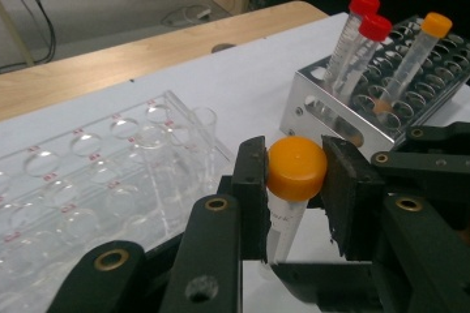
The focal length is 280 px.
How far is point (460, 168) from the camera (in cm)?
11.6
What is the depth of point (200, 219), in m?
0.068
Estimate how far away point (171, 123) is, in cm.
19.0
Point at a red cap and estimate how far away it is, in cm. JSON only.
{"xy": [375, 28], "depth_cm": 19.4}
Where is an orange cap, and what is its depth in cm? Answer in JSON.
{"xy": [436, 22], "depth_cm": 22.6}
